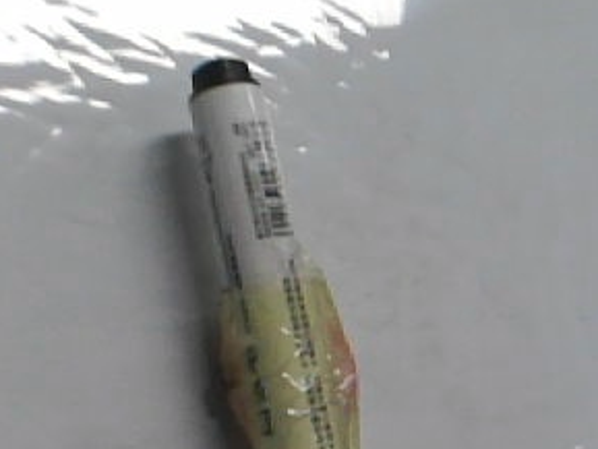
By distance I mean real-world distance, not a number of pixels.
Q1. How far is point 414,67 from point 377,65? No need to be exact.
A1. Approximately 10 millimeters

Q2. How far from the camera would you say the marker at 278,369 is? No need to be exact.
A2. Approximately 202 millimeters

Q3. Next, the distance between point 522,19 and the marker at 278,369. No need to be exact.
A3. Approximately 114 millimeters

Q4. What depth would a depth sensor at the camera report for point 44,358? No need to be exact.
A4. Approximately 200 millimeters

